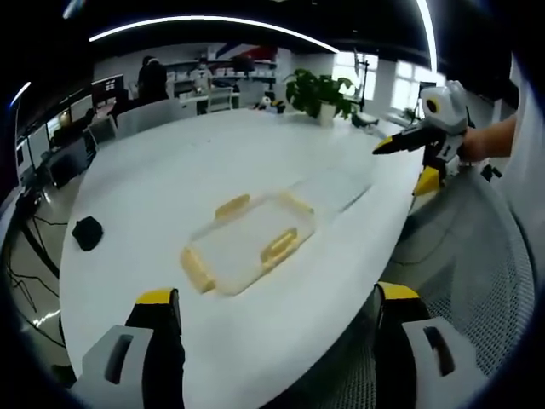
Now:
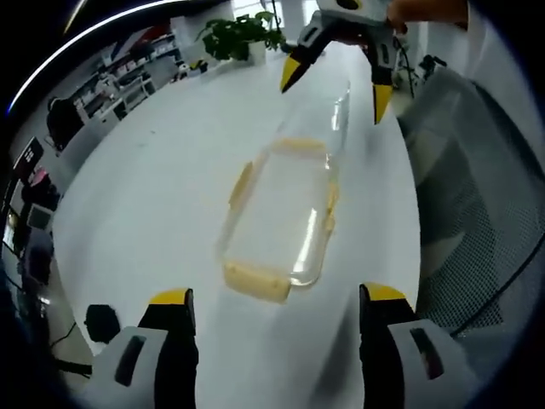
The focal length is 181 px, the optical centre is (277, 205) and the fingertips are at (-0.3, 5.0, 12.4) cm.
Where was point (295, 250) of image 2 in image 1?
[235, 267]
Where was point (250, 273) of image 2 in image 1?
[195, 260]
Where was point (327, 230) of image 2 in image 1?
[265, 266]
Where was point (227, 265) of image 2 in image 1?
[187, 247]
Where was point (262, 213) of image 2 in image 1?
[234, 232]
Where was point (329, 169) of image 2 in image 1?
[306, 229]
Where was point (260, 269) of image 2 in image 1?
[203, 262]
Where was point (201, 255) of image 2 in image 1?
[179, 234]
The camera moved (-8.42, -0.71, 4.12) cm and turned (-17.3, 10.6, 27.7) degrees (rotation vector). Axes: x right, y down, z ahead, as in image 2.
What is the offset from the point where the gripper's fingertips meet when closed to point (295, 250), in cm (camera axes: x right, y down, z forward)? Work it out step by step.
Match in image 1: (235, 267)
Lens distortion: small
Corrected for the turn = (235, 267) rotated by (17.3, -10.6, -27.7) degrees = (224, 233)
Shift in x = 224 - 295 = -71 px
Pixels from centre = 224 - 277 = -53 px
Depth = (focal length * move right - pixels from centre * move ahead) / shift = (181 * (-8.42) - (-53) * 4.12) / (-71) = (-1524.02 - (-218.36)) / (-71) = -1305.66 / (-71) = 18.4 cm
Right of the camera ~ 1.9 cm
Down from the camera ~ 4.7 cm
From the fingertips = (right, down, depth) - fingertips = (1.9, 4.7, 18.4) - (-0.3, 5.0, 12.4) = (2.2, -0.3, 6.0) cm
Would the fingertips close on that exact spot? no
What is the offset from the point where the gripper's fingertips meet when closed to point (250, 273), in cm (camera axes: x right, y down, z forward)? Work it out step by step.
Match in image 1: (195, 260)
Lens distortion: significant, but it mostly cancels in the depth
Corrected for the turn = (195, 260) rotated by (17.3, -10.6, -27.7) degrees = (184, 248)
Shift in x = 184 - 250 = -66 px
Pixels from centre = 184 - 277 = -93 px
Depth = (focal length * move right - pixels from centre * move ahead) / shift = (181 * (-8.42) - (-93) * 4.12) / (-66) = (-1524.02 - (-383.16)) / (-66) = -1140.86 / (-66) = 17.3 cm
Right of the camera ~ -2.7 cm
Down from the camera ~ 6.9 cm
From the fingertips = (right, down, depth) - fingertips = (-2.7, 6.9, 17.3) - (-0.3, 5.0, 12.4) = (-2.4, 1.9, 4.9) cm
Would the fingertips close on that exact spot? no
